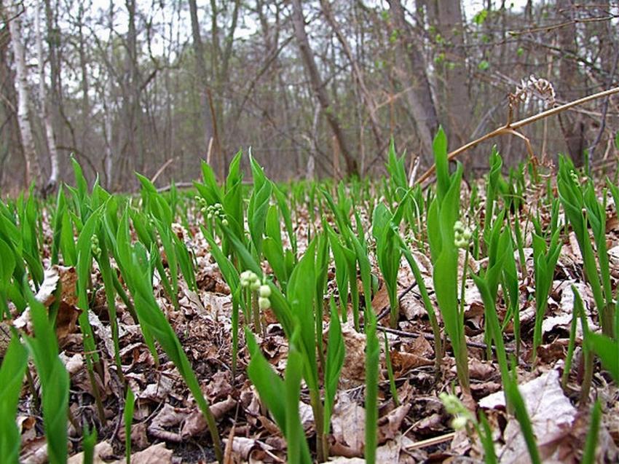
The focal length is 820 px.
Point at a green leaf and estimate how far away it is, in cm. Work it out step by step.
Pixel: (333, 365)
Endpoints: (327, 432), (331, 298)
Size in pixels = sqrt((331 - 327)^2 + (432 - 298)^2) = 134 px
Actual size ≈ 9.5 cm
Distance from the camera = focal length * actual size / size in pixels = 820 * 9.5 / 134 = 58.1 cm
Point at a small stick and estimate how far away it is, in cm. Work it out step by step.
Pixel: (431, 441)
Endpoints: (405, 448), (455, 435)
Size in pixels = sqrt((455 - 405)^2 + (448 - 435)^2) = 52 px
Actual size ≈ 3.8 cm
Distance from the camera = focal length * actual size / size in pixels = 820 * 3.8 / 52 = 59.9 cm
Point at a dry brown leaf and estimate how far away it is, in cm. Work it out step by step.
Pixel: (540, 415)
Endpoints: (502, 461), (560, 385)
Size in pixels = sqrt((560 - 502)^2 + (461 - 385)^2) = 96 px
Actual size ≈ 7.0 cm
Distance from the camera = focal length * actual size / size in pixels = 820 * 7.0 / 96 = 59.8 cm
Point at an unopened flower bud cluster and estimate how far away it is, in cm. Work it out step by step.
Pixel: (257, 288)
Endpoints: (244, 271), (270, 307)
Size in pixels = sqrt((270 - 244)^2 + (307 - 271)^2) = 44 px
Actual size ≈ 3.0 cm
Distance from the camera = focal length * actual size / size in pixels = 820 * 3.0 / 44 = 55.9 cm
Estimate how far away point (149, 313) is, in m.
0.59
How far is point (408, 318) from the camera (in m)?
0.87
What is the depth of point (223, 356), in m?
0.80
